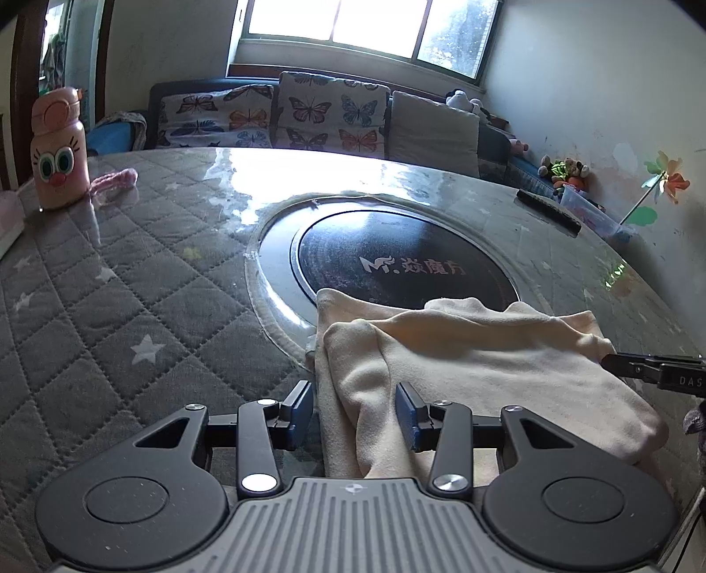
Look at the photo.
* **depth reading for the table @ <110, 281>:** 207 mm
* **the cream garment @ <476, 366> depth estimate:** 197 mm
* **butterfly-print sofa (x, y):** <309, 114>
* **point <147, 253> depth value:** 240 mm
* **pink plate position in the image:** No pink plate in view
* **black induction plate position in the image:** <397, 260>
